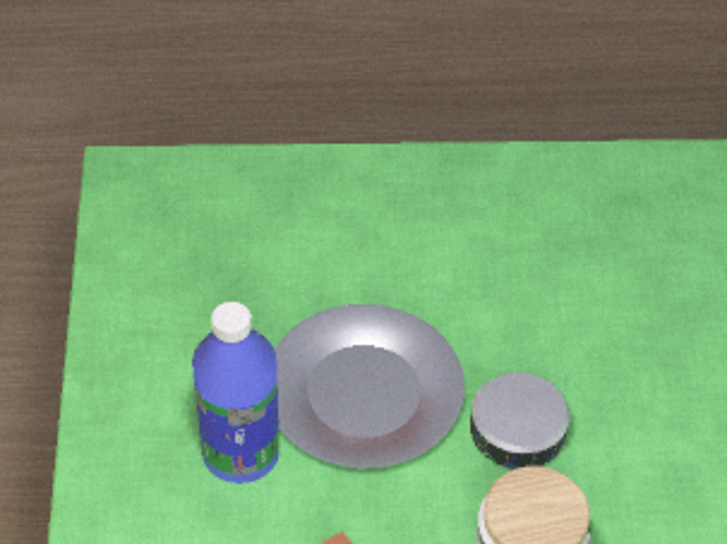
Question: Work out how much farther the plate @ (365, 387) lies from the camera than the jar @ (531, 540) does. (in feet)
Answer: 0.7 feet

Question: Work out how much farther the surface at (224, 269) lies from the camera than the bottle @ (236, 399) does. (in feet)
Answer: 0.8 feet

Question: Work out how much farther the surface at (622, 372) lies from the camera than the surface at (224, 327) does. (in feet)
Answer: 0.7 feet

